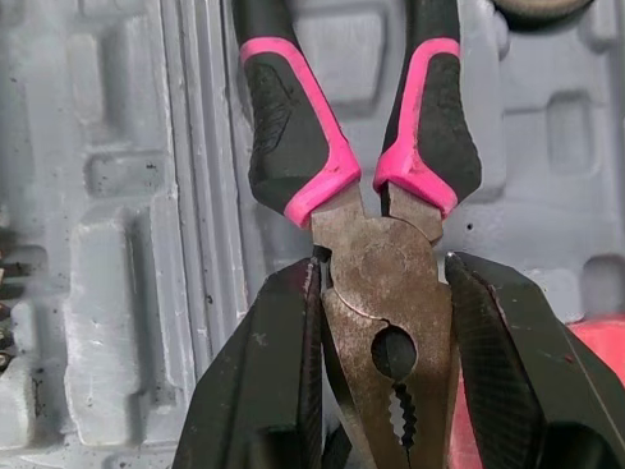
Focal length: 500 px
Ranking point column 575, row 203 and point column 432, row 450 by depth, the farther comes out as point column 575, row 203.
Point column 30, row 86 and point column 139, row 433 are 10.8 centimeters apart.
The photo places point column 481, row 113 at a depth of 14.1 centimeters.
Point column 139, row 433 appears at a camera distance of 14.6 centimeters.
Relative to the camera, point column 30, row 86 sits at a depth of 15.4 centimeters.
